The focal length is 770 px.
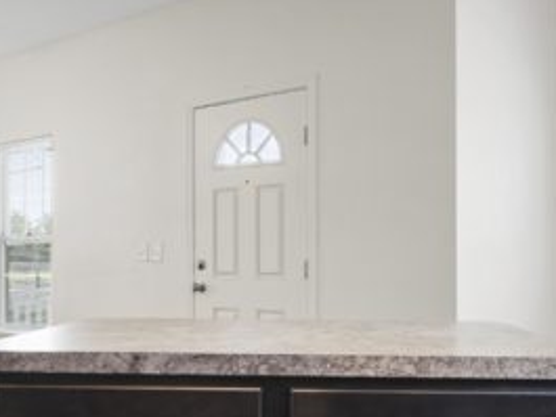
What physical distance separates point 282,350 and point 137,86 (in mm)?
3922

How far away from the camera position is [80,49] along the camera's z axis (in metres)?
5.74

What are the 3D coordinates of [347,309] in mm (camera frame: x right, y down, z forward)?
(372, 547, 4137)

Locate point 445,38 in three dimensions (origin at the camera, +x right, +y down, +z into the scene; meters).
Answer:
(0.82, -0.83, 3.84)

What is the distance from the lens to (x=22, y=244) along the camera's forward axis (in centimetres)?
630

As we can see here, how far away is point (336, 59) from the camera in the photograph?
425 cm

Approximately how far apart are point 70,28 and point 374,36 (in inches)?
101

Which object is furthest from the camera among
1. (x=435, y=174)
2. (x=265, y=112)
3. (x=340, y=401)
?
(x=265, y=112)

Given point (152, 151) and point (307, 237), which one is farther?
point (152, 151)

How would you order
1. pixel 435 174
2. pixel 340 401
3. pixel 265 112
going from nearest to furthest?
pixel 340 401, pixel 435 174, pixel 265 112

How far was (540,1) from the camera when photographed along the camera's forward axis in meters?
4.52

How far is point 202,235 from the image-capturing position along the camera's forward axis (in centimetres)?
484

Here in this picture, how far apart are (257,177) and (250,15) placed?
3.17 ft

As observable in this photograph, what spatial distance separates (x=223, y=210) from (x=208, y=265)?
357 millimetres

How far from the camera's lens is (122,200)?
5376mm

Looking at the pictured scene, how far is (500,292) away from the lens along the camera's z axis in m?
4.08

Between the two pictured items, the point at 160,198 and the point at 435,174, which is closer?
the point at 435,174

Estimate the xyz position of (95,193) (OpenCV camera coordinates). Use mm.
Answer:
(-1326, -101, 5583)

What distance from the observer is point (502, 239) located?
4117 mm

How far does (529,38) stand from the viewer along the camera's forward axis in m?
4.41

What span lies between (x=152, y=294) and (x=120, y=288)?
342mm

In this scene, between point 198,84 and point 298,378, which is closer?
point 298,378

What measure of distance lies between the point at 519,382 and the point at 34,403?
1.06 m
